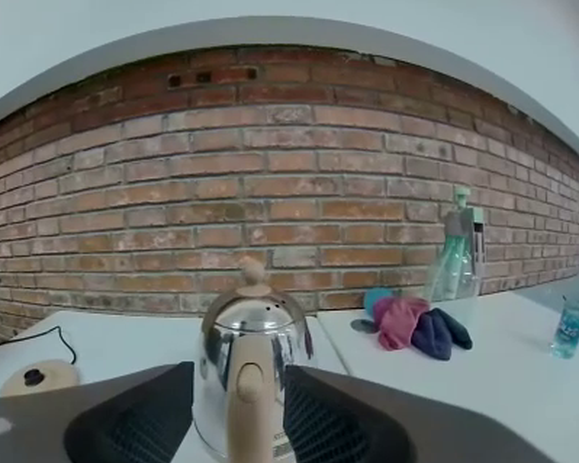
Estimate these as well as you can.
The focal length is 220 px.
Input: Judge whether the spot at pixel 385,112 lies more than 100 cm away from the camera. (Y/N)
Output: N.
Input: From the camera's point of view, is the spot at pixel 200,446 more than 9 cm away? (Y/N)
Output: Y.
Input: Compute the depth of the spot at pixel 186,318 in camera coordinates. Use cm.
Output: Roughly 50.8 cm.
